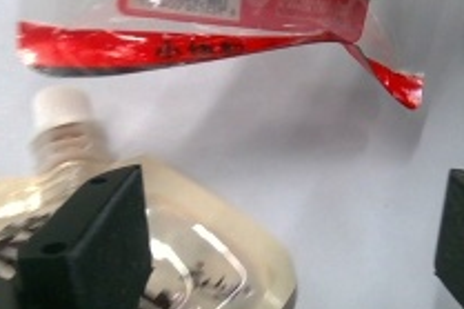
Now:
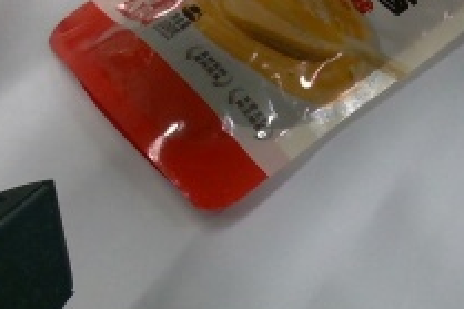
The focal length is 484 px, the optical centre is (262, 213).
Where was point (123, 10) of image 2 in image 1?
out of view
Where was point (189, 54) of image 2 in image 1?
out of view
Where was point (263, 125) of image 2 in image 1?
out of view
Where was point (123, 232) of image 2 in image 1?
out of view
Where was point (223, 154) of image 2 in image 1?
out of view
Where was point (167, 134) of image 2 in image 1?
out of view
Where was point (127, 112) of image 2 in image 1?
out of view
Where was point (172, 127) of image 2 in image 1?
out of view
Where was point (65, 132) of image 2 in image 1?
out of view
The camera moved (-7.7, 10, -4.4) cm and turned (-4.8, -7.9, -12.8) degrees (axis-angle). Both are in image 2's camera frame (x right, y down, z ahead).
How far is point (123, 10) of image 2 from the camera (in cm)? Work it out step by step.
Match in image 1: out of view, so can't triangulate
Estimated depth ≈ 15.8 cm
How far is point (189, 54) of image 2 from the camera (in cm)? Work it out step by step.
Match in image 1: out of view, so can't triangulate
Estimated depth ≈ 13.9 cm
